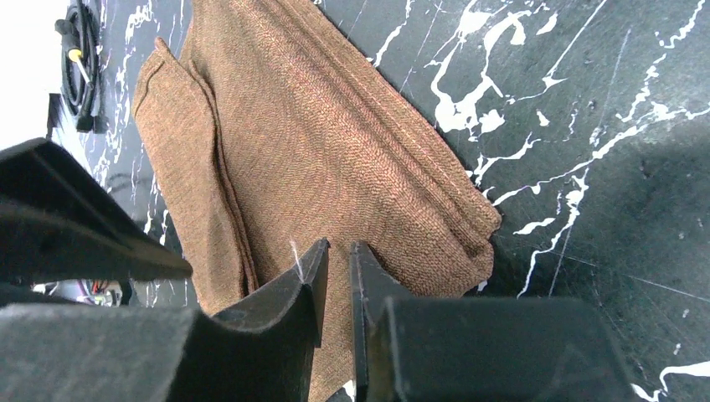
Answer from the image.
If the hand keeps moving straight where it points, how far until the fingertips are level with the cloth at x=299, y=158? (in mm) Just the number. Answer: 43
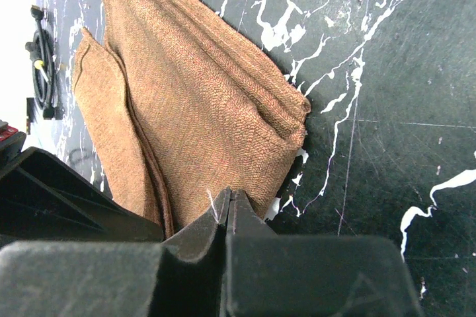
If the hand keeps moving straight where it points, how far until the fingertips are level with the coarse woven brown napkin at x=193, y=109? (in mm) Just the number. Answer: 51
